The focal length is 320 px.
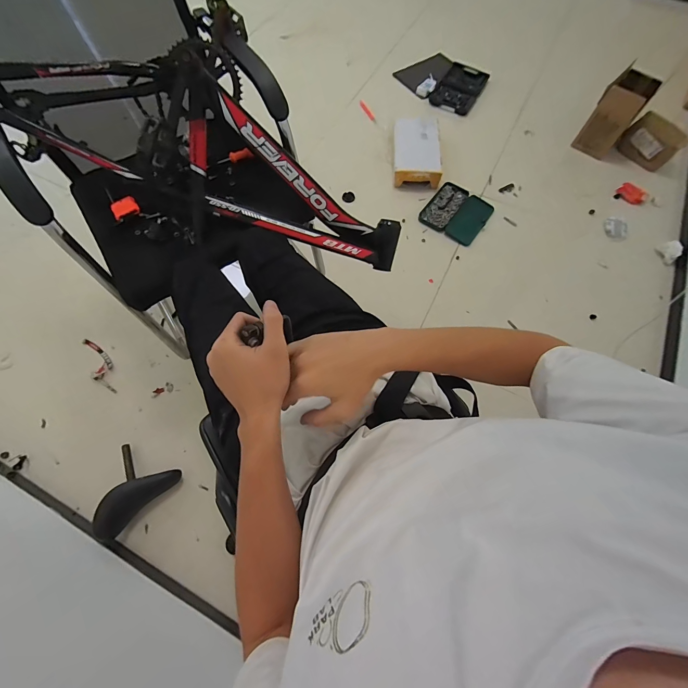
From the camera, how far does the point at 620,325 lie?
1167 mm

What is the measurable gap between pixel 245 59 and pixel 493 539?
34.49 inches

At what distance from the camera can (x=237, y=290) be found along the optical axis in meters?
0.68

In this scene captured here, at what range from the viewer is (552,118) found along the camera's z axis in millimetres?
1423

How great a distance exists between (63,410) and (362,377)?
1190 millimetres

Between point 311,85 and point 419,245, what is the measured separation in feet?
3.97

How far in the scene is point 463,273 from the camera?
1.23 meters

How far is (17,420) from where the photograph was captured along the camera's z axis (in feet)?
3.38

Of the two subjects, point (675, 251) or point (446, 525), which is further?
point (675, 251)

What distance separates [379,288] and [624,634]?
1090mm

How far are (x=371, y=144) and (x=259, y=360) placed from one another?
1.53 metres

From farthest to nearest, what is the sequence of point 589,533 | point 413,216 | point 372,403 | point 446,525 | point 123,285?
point 413,216, point 123,285, point 372,403, point 446,525, point 589,533

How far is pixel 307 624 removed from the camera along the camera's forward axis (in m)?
0.23

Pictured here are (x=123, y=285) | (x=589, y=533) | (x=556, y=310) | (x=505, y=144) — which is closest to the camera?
(x=589, y=533)

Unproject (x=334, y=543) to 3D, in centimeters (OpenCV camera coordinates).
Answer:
(-0.8, 17.6, 28.1)

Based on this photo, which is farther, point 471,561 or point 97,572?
point 97,572

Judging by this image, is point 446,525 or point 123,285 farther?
point 123,285

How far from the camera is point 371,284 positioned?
1.18 metres

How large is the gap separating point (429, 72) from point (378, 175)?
70.1 cm

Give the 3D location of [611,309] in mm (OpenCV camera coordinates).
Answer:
(994, -129, 1184)

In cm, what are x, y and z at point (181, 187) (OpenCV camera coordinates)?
(-41.3, -39.8, 81.0)

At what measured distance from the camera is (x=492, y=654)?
6.55 inches

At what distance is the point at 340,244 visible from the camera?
0.77 metres
